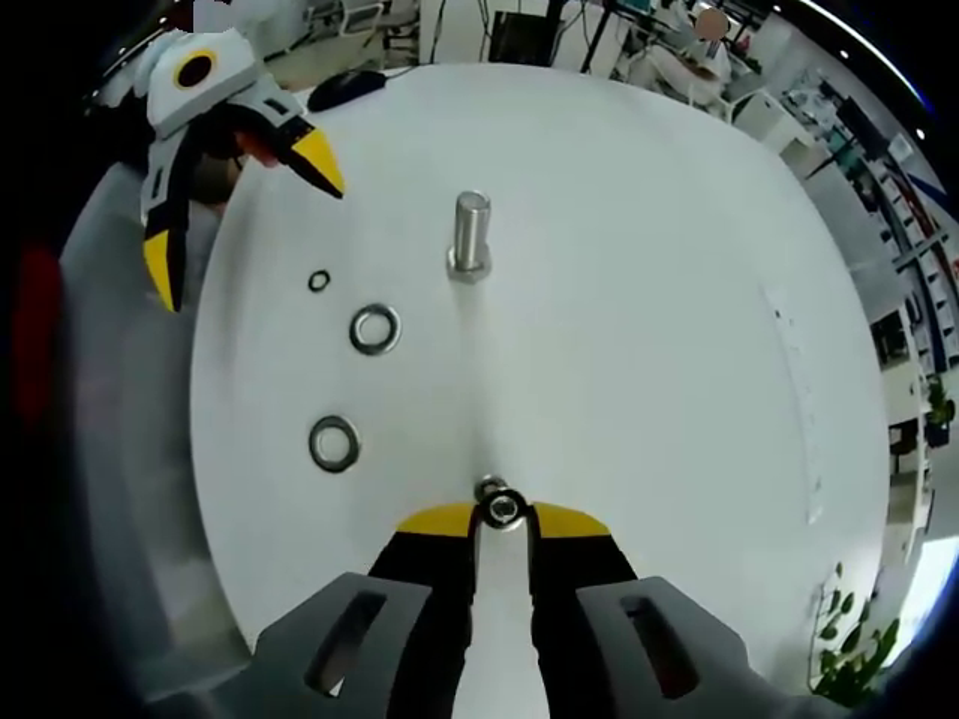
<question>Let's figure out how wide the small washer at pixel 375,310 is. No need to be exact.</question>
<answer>4 cm</answer>
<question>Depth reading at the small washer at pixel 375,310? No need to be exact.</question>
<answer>20 cm</answer>
